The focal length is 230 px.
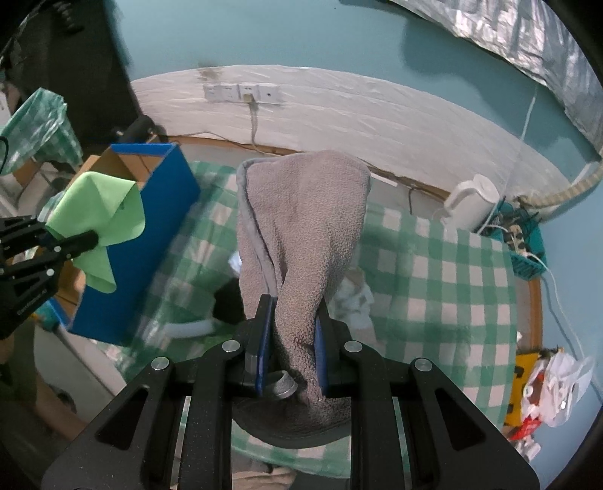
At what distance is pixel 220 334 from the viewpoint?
274mm

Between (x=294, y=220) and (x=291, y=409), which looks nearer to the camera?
(x=291, y=409)

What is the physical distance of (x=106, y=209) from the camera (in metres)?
0.163

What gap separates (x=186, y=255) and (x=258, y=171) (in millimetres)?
199

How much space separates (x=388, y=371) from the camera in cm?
6.7

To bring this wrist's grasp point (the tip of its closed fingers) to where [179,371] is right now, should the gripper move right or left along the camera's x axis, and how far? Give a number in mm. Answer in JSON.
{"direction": "left", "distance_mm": 41}

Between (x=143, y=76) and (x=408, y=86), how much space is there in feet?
3.712

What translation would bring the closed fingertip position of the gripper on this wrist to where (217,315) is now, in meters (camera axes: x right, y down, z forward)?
(-0.092, 0.051, 0.137)

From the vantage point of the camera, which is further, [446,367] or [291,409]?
[446,367]

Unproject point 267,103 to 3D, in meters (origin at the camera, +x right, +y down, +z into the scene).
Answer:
(-0.093, -0.531, 0.766)

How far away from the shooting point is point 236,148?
1.001m

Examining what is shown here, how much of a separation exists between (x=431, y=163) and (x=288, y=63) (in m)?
0.624

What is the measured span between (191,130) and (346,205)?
3.771 ft

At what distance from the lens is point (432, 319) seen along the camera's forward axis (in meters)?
0.286

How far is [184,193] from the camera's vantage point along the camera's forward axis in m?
0.348

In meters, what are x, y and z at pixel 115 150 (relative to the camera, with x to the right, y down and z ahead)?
(-0.368, -0.195, 0.353)

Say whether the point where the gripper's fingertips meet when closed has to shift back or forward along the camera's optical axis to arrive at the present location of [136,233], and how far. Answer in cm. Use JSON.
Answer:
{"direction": "forward", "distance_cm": 6.2}

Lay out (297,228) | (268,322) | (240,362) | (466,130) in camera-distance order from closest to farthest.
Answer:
(240,362) → (268,322) → (297,228) → (466,130)

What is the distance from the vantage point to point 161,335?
0.262 meters

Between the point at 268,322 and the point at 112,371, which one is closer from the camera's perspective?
the point at 268,322

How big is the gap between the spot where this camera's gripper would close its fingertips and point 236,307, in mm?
152

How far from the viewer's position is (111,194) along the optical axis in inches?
6.34

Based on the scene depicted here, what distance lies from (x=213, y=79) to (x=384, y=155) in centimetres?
73.7

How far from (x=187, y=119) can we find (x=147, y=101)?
0.283 metres

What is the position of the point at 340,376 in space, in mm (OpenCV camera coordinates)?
(16, 44, 66)

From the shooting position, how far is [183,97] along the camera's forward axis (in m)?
0.819

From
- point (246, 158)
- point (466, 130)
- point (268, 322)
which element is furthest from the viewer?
point (246, 158)
